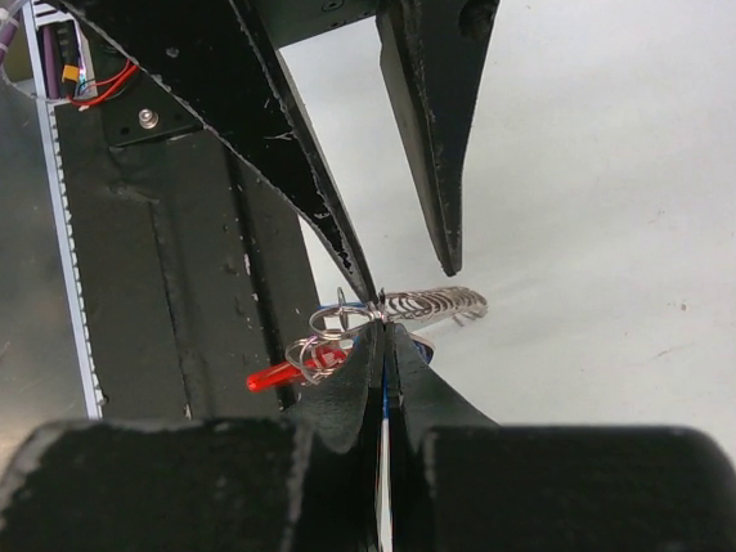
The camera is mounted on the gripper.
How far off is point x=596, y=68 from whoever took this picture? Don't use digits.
three hundred seventy-five millimetres

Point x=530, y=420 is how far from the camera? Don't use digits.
three hundred thirty-four millimetres

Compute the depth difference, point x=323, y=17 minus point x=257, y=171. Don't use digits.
twenty-five millimetres

